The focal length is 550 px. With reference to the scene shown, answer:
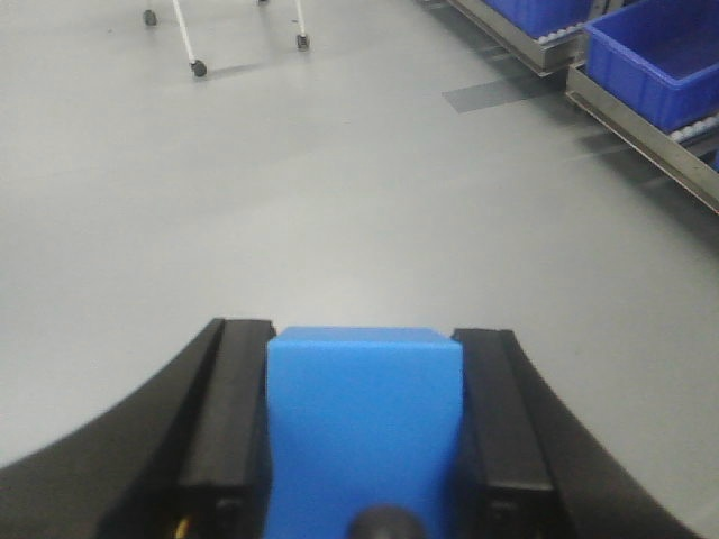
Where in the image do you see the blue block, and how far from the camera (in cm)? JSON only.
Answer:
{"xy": [366, 432], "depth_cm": 11.0}

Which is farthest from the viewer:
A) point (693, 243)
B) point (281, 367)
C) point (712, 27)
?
point (712, 27)

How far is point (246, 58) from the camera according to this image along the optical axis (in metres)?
2.097

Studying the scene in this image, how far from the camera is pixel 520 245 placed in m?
1.489

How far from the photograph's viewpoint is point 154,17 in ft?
7.361

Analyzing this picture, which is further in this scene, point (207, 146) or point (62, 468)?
point (207, 146)

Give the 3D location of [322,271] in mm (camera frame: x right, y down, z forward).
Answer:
(-58, 67, 1413)

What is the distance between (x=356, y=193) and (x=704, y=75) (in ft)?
2.986

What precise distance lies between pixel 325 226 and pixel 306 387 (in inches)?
55.63

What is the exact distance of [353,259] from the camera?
143.9 centimetres

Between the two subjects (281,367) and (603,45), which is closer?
(281,367)

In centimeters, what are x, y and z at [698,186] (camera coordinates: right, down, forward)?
(88.7, -14.7, 141.5)

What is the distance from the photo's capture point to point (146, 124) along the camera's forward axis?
180.7 centimetres

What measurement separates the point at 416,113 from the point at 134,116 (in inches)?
36.64

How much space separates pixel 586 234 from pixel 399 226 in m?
0.510

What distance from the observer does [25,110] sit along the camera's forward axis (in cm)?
183.6

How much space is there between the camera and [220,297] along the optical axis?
4.426ft

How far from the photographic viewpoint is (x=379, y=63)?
210.2 cm
